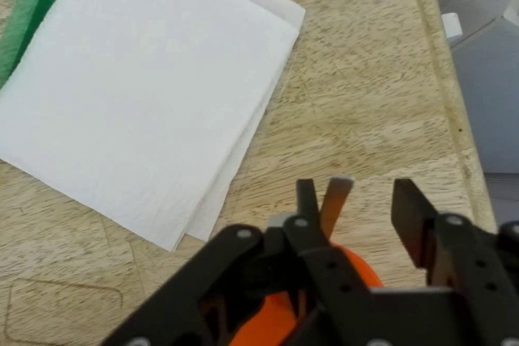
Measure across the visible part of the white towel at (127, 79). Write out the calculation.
Actual size ≈ 15.1 cm
Endpoints: (34, 37), (253, 136)
Size in pixels = √((253 − 34)² + (136 − 37)²) = 240 px
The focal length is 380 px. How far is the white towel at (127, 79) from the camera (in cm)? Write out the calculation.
Distance = focal length × actual size / size in pixels = 380 × 15.1 / 240 = 23.9 cm
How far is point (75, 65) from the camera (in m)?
0.24
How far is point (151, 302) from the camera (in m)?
0.09
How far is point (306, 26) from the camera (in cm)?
25.3
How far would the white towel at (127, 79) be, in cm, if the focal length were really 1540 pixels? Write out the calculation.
Distance = focal length × actual size / size in pixels = 1540 × 15.1 / 240 = 96.9 cm
